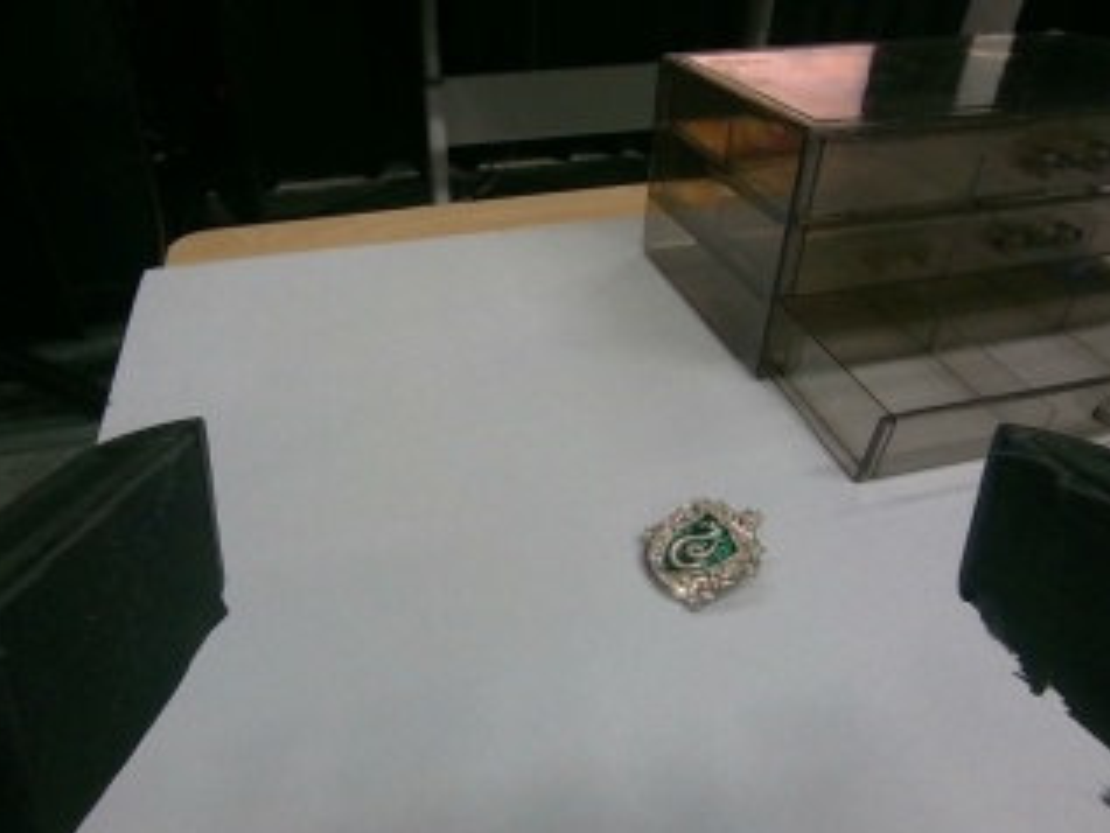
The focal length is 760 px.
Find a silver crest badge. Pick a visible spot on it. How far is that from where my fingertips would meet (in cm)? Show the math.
Where the fingertips would meet: pixel (583, 470), depth ≈ 11.4 cm
Silver crest badge: pixel (705, 551), depth ≈ 23.8 cm
Ahead = object depth - fingertip depth = 23.8 - 11.4 = 12.4 cm
Right of the fingertips ≈ 4.9 cm
Down from the fingertips ≈ 3.3 cm
Distance = sqrt(ahead^2 + right^2 + down^2) = sqrt(12.4^2 + 4.9^2 + 3.3^2) = 13.7 cm
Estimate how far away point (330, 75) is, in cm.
189.5
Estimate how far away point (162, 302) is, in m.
0.391
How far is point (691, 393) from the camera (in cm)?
32.0
